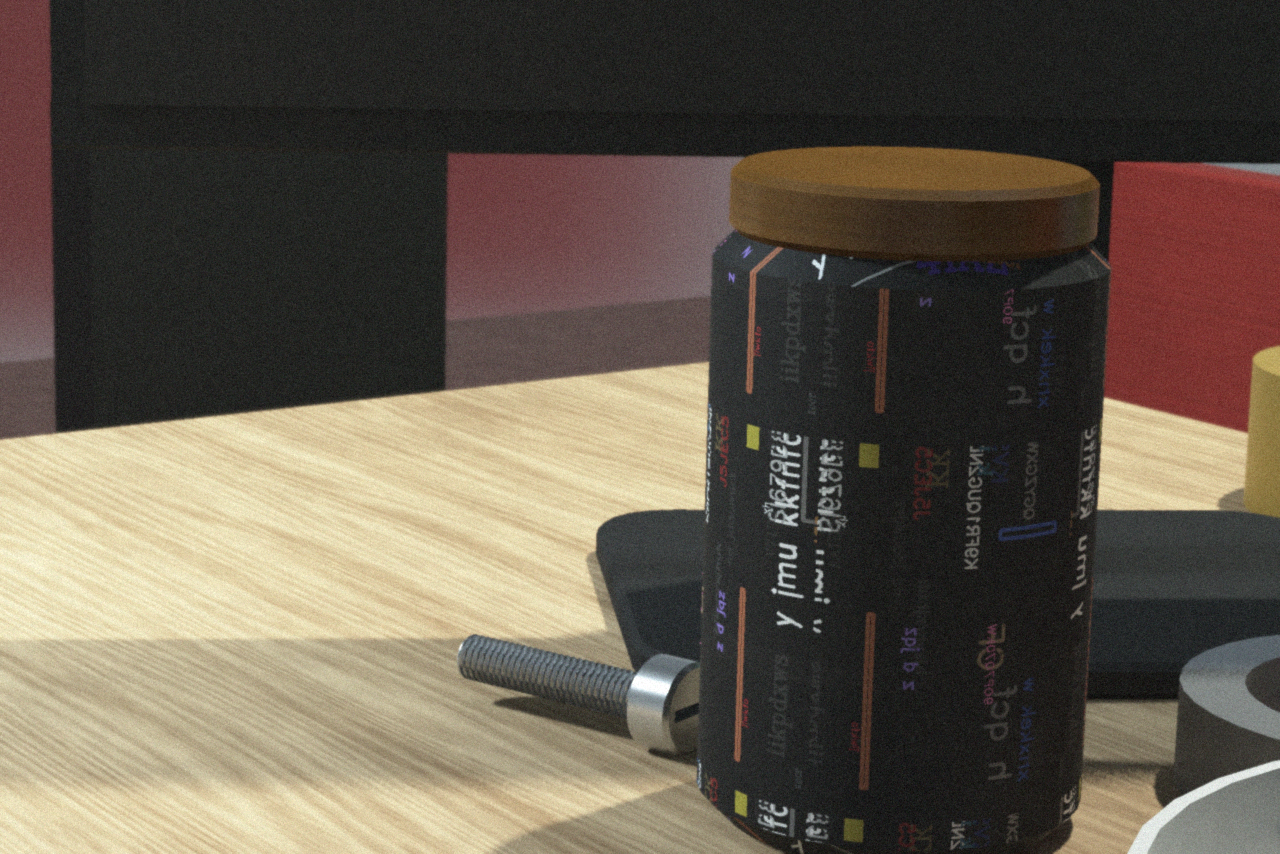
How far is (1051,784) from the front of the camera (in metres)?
0.65

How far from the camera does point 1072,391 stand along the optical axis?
2.066 ft

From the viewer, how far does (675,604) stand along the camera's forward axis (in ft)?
2.65

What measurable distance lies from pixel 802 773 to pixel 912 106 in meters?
0.24

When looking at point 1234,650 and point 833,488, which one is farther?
point 1234,650

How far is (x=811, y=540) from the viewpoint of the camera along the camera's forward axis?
62.7 cm

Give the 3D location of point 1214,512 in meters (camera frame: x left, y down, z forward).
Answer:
(-0.179, 0.027, 0.930)

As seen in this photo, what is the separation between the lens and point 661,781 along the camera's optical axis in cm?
69.5

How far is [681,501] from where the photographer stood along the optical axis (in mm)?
970

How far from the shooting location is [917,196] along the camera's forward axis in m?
0.61

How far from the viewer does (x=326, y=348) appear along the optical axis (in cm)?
313.8

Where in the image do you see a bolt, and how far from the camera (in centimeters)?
[597, 687], 72.2 centimeters

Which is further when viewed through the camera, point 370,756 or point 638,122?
point 638,122

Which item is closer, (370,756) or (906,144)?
(370,756)

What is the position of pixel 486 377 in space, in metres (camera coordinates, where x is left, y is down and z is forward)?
(0.274, -0.088, 5.313)

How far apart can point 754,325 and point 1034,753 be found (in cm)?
11.1

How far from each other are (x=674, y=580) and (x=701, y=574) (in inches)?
0.42

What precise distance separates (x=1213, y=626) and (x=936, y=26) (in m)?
0.18
